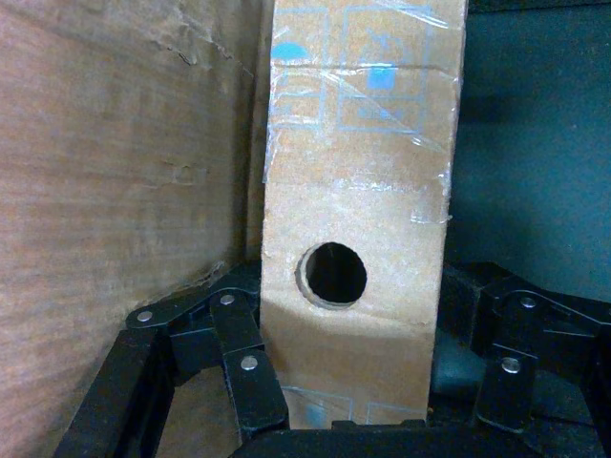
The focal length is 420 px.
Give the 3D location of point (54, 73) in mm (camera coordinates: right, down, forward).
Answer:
(-54, -34, 93)

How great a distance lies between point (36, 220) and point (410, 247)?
90 millimetres

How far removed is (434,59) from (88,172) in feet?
0.300

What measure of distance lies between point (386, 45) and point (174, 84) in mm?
60

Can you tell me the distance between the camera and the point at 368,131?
0.113m

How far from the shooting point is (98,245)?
10.7 centimetres

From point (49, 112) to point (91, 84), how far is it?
1.2 centimetres

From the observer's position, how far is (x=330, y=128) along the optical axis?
0.382 feet

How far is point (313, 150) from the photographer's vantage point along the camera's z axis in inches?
4.65

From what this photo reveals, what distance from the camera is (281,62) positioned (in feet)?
0.391

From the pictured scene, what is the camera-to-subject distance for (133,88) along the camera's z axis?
10.9cm

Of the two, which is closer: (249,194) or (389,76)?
(389,76)

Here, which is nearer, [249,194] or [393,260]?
[393,260]

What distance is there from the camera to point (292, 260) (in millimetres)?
122

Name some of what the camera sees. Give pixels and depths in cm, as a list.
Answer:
- cardboard box (357,229): 11.6 cm

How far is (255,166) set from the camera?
157 millimetres

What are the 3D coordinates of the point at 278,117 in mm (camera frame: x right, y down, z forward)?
(-8, -32, 121)
